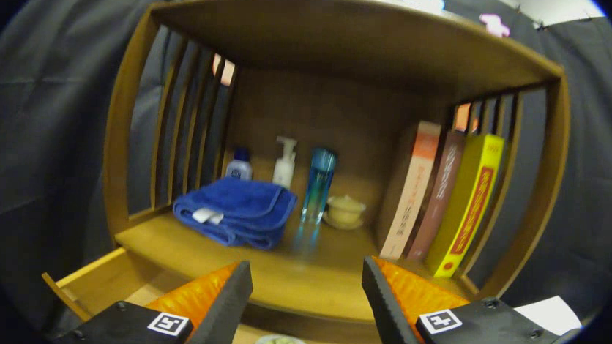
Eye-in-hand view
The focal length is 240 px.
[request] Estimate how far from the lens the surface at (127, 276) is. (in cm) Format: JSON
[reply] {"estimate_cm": 26.7}
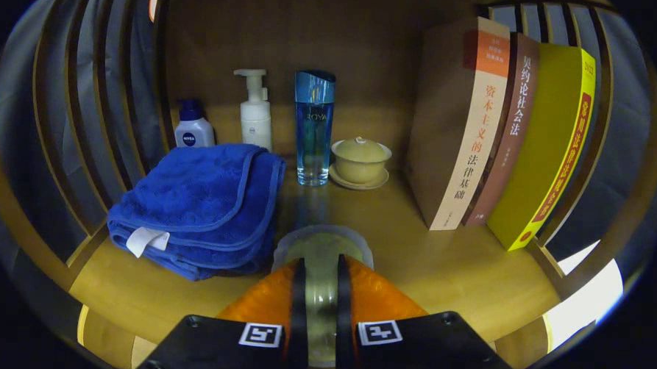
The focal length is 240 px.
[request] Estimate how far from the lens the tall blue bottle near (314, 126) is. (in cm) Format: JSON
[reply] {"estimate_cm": 30.8}
